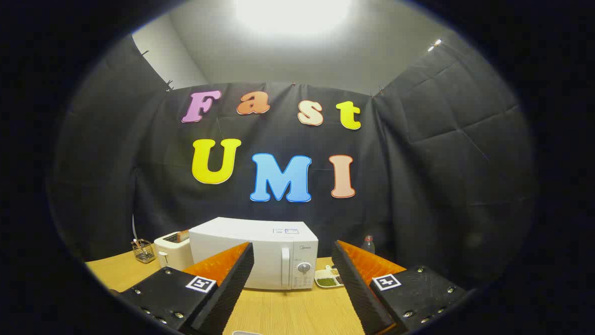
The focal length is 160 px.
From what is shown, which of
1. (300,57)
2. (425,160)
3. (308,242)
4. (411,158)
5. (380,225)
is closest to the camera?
(308,242)

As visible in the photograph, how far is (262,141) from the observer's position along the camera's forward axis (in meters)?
0.94

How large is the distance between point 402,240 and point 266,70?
2179mm

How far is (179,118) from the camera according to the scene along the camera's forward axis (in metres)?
0.89

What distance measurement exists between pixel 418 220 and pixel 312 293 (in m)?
0.60

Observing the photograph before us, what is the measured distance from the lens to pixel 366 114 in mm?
1077

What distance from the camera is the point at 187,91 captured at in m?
0.96

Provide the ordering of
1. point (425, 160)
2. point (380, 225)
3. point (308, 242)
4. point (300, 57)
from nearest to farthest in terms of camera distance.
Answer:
point (308, 242)
point (425, 160)
point (380, 225)
point (300, 57)

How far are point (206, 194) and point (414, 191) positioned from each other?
1120 millimetres

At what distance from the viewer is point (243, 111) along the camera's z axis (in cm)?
99.8

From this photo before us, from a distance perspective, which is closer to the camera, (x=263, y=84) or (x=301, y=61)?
(x=263, y=84)

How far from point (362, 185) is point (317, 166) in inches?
12.30

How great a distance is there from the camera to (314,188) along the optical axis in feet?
2.98

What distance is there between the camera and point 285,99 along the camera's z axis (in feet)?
3.48

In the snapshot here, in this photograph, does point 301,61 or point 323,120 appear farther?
point 301,61

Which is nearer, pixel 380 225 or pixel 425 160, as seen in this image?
pixel 425 160

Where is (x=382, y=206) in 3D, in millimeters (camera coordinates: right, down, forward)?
(520, 265, 879)

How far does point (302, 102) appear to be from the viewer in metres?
1.07

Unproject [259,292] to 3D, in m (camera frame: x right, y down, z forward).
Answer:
(-0.122, 0.453, 0.365)

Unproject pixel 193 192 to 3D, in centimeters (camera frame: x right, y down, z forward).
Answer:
(-60.5, 15.7, 80.2)

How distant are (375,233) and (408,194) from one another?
0.35 m

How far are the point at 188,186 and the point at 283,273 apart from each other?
0.77 m

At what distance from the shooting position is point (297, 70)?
5.171 feet
